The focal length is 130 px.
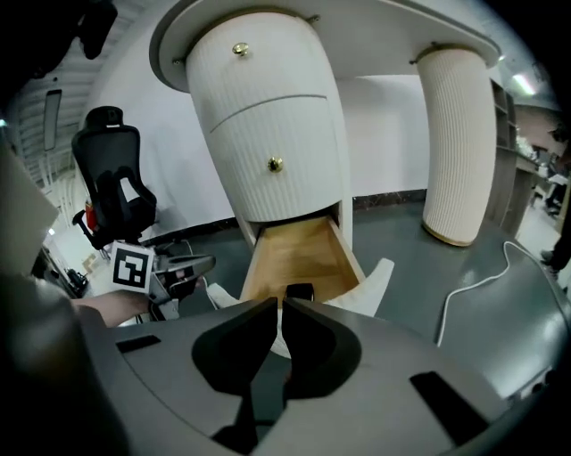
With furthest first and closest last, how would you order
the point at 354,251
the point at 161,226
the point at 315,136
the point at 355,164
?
1. the point at 161,226
2. the point at 355,164
3. the point at 354,251
4. the point at 315,136

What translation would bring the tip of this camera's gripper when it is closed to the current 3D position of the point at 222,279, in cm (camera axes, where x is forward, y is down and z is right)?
(47.2, 16.9, -28.0)

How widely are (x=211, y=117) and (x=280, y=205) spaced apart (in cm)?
23.6

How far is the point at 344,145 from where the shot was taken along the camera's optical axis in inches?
10.23

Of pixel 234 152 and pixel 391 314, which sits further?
pixel 391 314

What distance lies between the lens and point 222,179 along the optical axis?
1.027ft

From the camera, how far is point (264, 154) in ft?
0.726

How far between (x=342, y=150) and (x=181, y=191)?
1119mm

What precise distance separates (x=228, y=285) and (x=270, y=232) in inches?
12.95

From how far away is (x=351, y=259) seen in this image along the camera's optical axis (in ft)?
0.812

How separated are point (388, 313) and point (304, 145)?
0.489m

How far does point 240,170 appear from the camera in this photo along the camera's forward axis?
0.829ft

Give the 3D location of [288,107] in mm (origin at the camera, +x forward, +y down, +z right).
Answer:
(180, -210, 8)

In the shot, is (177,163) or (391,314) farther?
(177,163)

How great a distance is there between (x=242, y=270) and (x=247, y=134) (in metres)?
0.541

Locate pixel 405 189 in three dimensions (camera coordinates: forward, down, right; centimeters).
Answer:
(65.3, -26.5, 75.6)

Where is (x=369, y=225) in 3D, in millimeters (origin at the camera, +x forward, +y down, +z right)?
(627, -30, 441)

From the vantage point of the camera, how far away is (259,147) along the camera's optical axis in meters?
0.215

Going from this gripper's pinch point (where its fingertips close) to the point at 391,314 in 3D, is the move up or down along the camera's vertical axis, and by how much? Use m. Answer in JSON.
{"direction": "down", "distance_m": 0.192}

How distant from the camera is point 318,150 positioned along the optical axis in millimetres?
228

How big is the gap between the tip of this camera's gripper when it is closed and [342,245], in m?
0.227

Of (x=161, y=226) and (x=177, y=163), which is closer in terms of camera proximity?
(x=177, y=163)

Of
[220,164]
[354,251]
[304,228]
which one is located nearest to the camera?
[220,164]

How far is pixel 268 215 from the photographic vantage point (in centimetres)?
29.2

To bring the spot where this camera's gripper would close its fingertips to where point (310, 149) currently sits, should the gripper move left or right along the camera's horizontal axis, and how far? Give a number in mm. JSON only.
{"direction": "right", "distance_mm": 56}

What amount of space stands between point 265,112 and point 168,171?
1.093 meters

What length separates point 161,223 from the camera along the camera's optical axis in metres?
1.100
